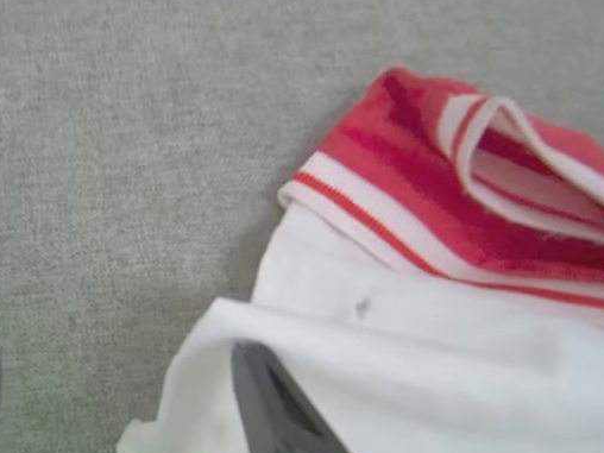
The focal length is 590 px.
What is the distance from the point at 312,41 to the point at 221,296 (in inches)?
3.65

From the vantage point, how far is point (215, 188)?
166 mm

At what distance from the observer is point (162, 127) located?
0.555 feet

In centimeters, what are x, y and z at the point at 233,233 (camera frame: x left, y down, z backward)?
(1.8, 0.2, -16.1)

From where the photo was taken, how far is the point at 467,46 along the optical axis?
217 millimetres

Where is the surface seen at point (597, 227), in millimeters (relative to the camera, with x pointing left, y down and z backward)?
(-65, 1, -157)

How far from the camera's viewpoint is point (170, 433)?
0.401 ft

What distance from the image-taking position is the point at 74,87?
0.547 ft

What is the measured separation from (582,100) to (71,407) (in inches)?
7.31

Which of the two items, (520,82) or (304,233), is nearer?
(304,233)

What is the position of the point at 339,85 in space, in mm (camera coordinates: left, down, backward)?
(-10, -43, -194)

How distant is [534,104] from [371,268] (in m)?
0.10

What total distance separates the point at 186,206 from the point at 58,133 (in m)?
0.04

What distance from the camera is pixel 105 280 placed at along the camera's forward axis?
0.14m

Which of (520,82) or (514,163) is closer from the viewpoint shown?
(514,163)

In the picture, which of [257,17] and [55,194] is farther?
[257,17]

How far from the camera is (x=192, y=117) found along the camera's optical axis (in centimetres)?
17.4

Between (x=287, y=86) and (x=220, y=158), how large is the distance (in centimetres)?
3.4

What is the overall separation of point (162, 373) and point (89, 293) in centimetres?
2.8

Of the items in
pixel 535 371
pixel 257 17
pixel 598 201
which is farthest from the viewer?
pixel 257 17

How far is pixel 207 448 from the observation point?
0.12m

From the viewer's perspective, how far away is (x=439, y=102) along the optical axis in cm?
16.1

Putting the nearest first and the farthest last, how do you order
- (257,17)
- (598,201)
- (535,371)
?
1. (535,371)
2. (598,201)
3. (257,17)
